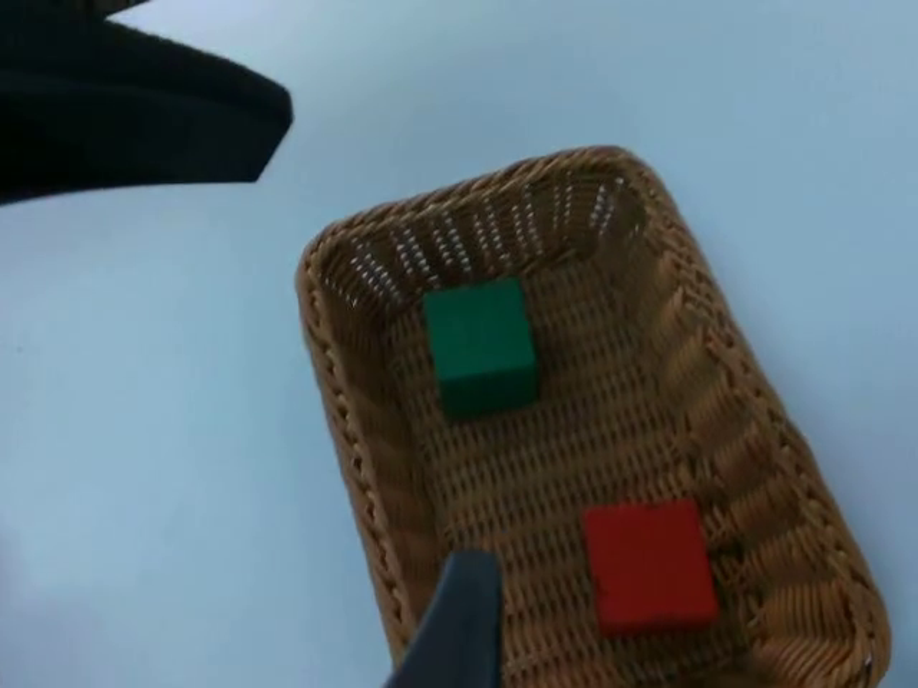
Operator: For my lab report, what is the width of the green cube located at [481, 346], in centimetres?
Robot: approximately 4.8 cm
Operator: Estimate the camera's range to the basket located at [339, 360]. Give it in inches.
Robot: approximately 16.6 in
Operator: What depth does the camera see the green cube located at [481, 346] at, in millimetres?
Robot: approximately 419 mm
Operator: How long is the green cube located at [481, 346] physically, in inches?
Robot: approximately 2.7 in
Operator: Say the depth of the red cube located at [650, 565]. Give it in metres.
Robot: approximately 0.367 m
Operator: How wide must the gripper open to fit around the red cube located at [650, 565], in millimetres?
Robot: approximately 48 mm
